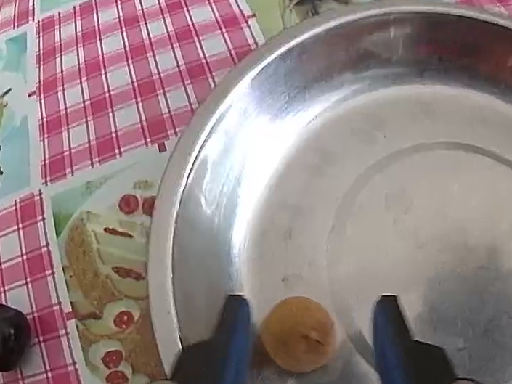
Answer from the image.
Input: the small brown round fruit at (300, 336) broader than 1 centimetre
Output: Yes.
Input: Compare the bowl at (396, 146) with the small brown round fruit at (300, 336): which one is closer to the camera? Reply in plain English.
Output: The small brown round fruit is in front.
